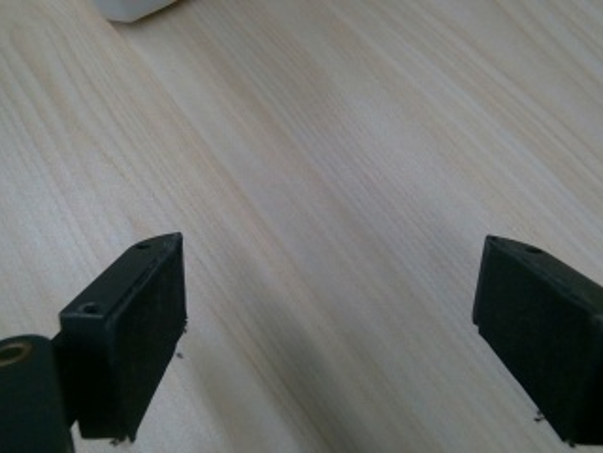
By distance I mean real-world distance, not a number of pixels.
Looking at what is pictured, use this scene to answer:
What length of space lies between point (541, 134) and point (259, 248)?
0.124 metres

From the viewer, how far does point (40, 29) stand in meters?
0.171

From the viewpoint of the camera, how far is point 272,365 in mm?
140

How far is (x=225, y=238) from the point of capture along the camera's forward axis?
0.151 meters

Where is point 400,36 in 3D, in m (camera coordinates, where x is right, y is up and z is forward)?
(0.043, 0.083, 0.180)

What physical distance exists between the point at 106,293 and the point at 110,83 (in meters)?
0.129

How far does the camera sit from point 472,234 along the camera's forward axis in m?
0.157

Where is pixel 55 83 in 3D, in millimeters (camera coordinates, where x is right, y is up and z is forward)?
(-101, 59, 164)

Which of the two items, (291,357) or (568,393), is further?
(291,357)

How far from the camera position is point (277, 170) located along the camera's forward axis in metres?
0.160

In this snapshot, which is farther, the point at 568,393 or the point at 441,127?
the point at 441,127

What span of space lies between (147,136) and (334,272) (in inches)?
3.56

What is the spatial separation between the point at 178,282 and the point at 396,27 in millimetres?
152

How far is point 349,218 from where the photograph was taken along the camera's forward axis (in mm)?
156

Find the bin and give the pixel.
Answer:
(134, 6)

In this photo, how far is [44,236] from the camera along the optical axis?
0.484ft

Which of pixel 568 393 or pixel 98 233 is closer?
pixel 568 393

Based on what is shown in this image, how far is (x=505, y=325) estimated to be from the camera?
89mm
